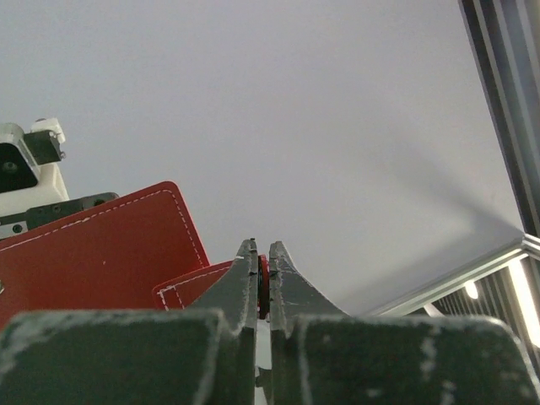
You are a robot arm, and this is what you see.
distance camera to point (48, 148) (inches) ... 10.1
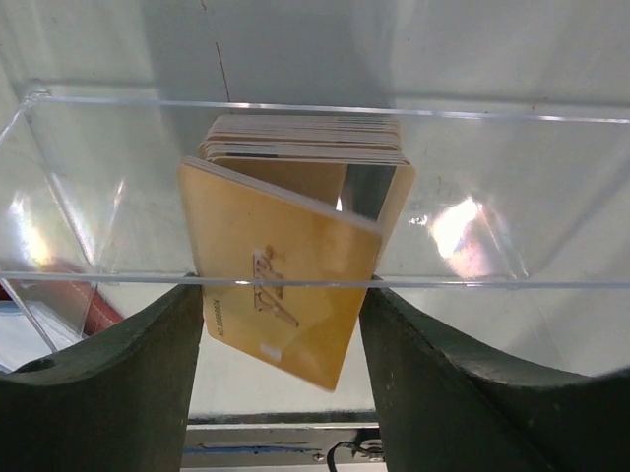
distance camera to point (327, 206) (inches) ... 4.1
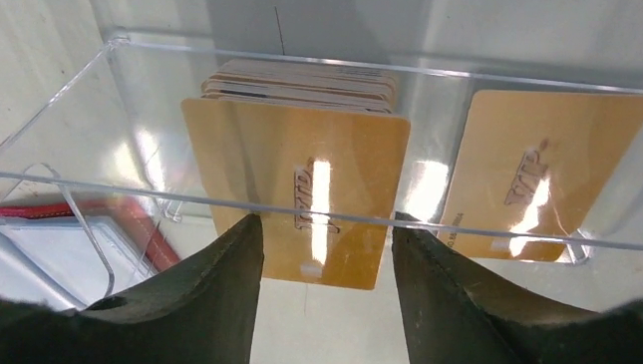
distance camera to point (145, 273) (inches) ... 8.8
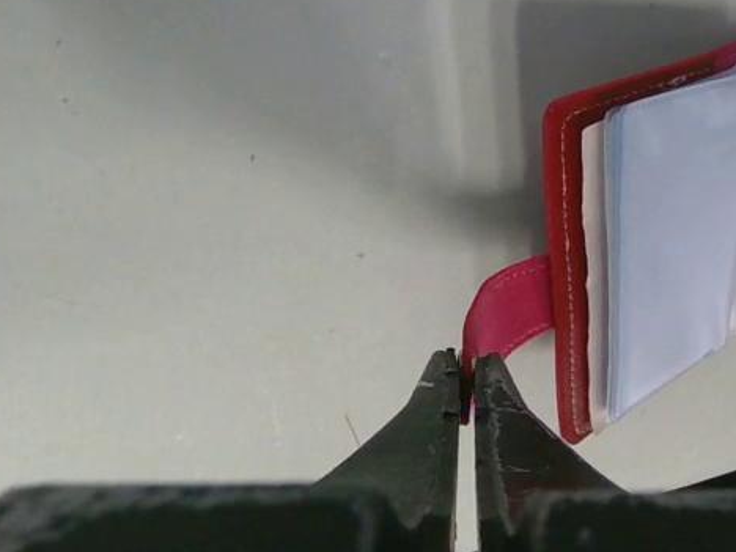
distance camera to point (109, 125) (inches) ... 5.7
